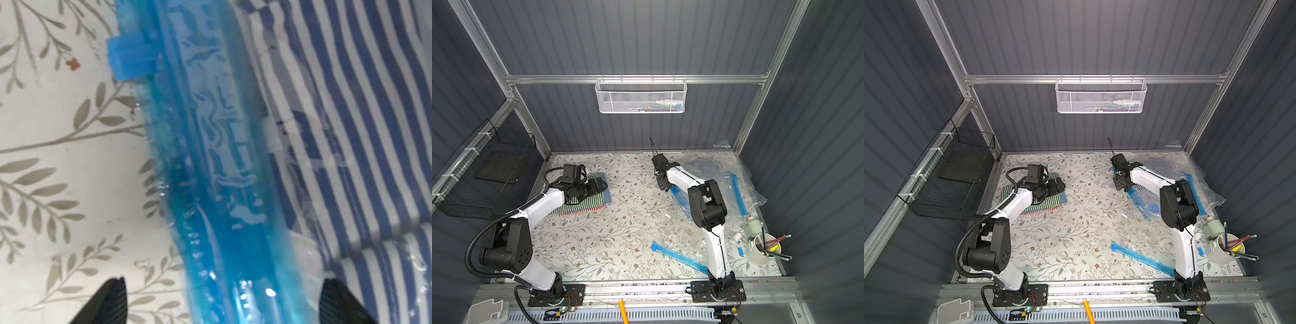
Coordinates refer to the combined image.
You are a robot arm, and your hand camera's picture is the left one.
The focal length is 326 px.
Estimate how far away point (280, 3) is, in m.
0.130
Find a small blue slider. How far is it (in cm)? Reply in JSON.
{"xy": [127, 59], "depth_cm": 11.2}
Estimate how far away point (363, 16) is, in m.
0.140
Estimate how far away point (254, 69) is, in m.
0.126
